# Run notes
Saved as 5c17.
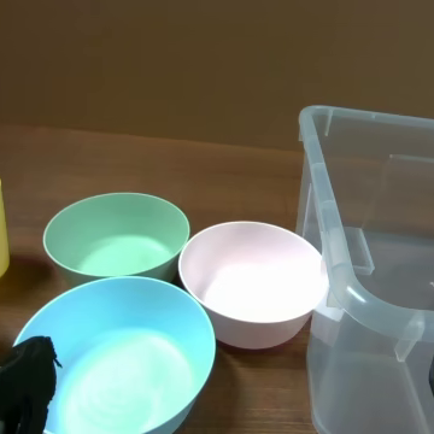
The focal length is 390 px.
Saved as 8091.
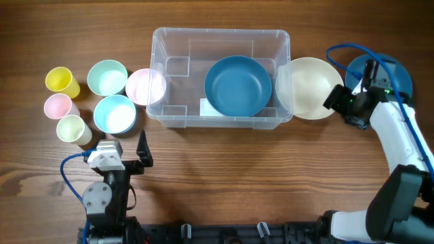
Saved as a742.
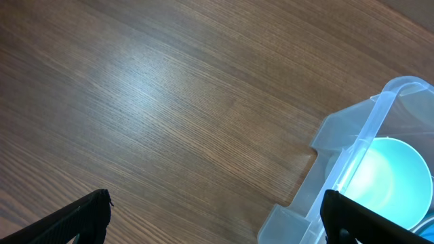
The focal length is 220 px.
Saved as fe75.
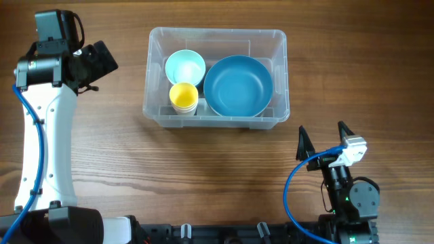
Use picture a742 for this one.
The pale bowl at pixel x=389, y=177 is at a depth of three hundred twenty millimetres.
